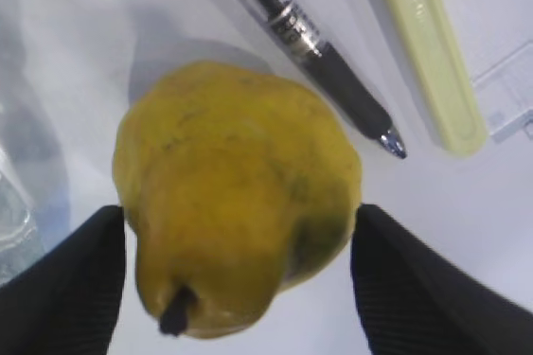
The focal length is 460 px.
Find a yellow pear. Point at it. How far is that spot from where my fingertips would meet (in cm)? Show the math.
Where the fingertips would meet: at (239, 238), depth ≈ 12.0 cm
Yellow pear: at (237, 167), depth ≈ 10.5 cm
Ahead = object depth - fingertip depth = 10.5 - 12.0 = -1.5 cm
Right of the fingertips ≈ -0.1 cm
Down from the fingertips ≈ -2.0 cm
Distance = sqrt(ahead^2 + right^2 + down^2) = sqrt((-1.5)^2 + (-0.1)^2 + (-2.0)^2) = 2.5 cm
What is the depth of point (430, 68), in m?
0.15
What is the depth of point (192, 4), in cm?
14.7
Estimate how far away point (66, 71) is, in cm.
15.4
